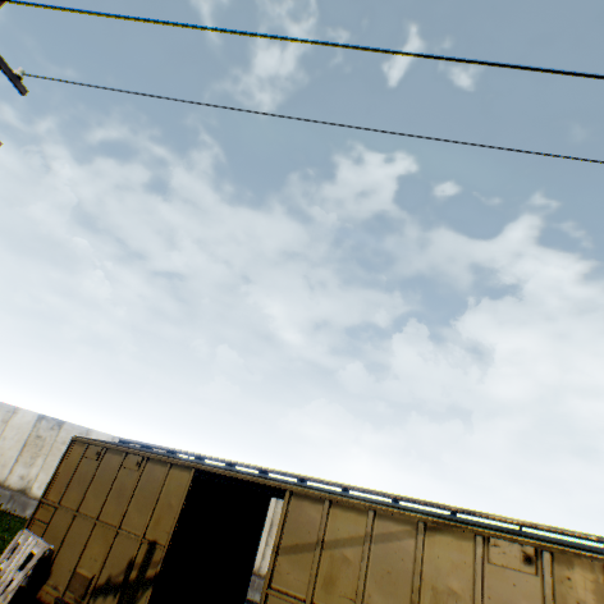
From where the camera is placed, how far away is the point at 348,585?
688cm

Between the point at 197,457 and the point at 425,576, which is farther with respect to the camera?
the point at 197,457

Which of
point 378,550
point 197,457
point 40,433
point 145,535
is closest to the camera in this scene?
point 378,550

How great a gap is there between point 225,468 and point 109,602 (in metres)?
3.48

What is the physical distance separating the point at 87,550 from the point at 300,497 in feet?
18.5

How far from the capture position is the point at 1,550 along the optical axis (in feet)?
39.6

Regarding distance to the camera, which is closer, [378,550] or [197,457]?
[378,550]

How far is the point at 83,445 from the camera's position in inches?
471

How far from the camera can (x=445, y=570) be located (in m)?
6.34

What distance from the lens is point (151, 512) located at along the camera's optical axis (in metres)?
9.49

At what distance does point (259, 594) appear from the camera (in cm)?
1498

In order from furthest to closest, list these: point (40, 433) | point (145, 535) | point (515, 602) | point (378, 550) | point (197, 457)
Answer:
point (40, 433), point (197, 457), point (145, 535), point (378, 550), point (515, 602)

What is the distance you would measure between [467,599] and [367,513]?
182 cm

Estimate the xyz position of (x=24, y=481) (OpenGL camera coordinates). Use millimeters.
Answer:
(-11271, -7258, -17256)

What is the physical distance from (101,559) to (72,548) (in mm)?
1157

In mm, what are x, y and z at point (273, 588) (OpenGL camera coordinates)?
(-491, -4931, -7431)

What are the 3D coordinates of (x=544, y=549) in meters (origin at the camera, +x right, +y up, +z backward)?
(3.36, -3.40, -5.86)

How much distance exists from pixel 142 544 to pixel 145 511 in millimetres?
664

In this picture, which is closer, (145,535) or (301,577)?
(301,577)

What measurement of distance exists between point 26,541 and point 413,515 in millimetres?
9515

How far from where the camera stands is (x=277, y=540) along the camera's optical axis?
7773 millimetres

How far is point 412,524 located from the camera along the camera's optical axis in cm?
686

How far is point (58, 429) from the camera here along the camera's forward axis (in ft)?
59.1
